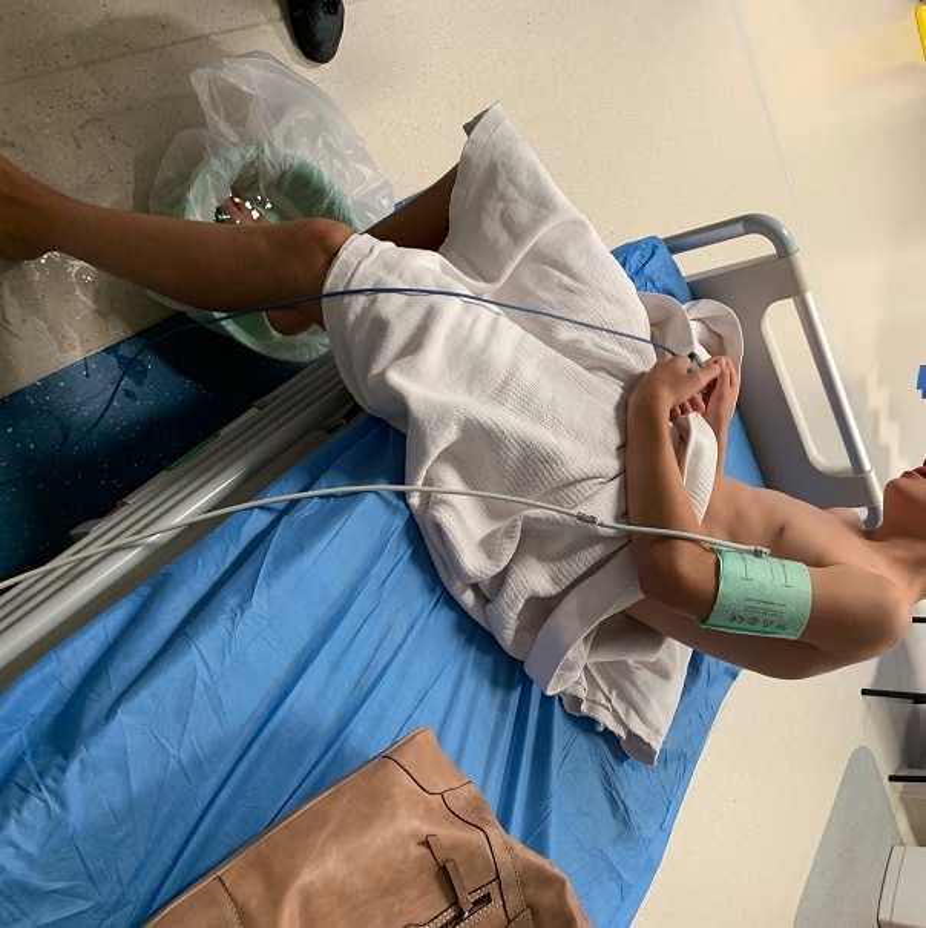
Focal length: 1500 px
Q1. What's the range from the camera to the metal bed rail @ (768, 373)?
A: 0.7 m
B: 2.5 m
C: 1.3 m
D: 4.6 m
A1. B

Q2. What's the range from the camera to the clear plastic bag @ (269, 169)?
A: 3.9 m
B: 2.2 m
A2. B

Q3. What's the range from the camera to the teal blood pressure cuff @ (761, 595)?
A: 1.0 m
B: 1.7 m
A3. B

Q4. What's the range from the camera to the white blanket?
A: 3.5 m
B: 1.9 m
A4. B

